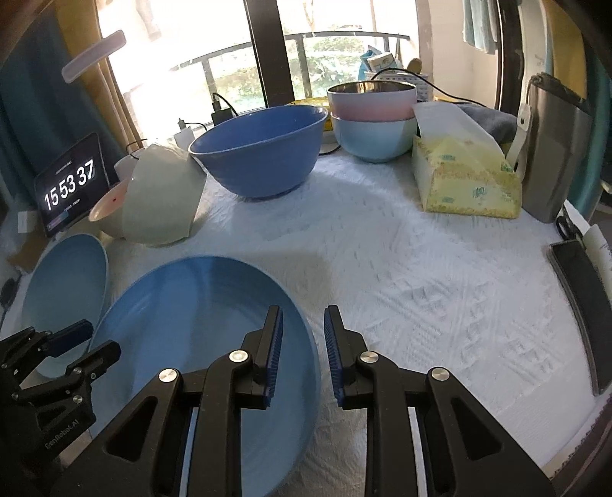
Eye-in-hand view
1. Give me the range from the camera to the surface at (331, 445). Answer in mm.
96mm
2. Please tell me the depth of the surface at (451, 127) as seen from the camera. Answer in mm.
186mm
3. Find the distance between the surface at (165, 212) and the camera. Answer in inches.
7.5in
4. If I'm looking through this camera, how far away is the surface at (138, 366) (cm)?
13.5cm
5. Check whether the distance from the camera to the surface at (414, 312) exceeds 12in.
Nope
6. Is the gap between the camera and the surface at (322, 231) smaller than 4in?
Nope
